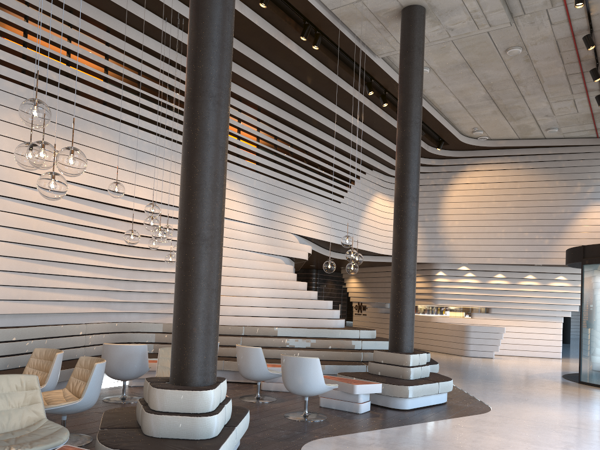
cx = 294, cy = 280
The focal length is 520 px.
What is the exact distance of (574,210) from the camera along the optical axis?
14.1 metres

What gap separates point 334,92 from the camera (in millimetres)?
10745

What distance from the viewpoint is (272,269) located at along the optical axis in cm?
1051

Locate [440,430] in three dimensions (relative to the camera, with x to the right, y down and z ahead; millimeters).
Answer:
(1678, 1714, 5924)

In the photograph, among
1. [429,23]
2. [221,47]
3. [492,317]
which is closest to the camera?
[221,47]

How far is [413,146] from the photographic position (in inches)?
308

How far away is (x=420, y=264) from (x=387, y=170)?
3.14 m

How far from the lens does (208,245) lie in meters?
4.11

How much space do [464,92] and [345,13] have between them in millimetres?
4295

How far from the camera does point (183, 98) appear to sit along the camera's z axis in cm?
873

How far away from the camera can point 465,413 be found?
6.93 m

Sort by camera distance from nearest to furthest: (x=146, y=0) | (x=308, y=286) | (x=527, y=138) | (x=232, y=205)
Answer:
(x=146, y=0) → (x=232, y=205) → (x=527, y=138) → (x=308, y=286)

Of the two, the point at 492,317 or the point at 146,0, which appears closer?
the point at 146,0

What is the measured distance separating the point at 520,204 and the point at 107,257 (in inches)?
454

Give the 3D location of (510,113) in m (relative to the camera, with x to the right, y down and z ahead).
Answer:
(5.24, -4.04, 12.50)

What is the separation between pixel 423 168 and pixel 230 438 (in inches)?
514

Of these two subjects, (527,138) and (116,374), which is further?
(527,138)

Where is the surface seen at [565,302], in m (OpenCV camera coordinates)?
(8.06, 0.64, 15.33)

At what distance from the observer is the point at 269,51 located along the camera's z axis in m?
9.11

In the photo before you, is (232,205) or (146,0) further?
(232,205)

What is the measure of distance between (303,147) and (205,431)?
9.01m

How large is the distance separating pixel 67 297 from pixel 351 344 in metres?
4.88

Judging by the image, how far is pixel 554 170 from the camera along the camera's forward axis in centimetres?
1431
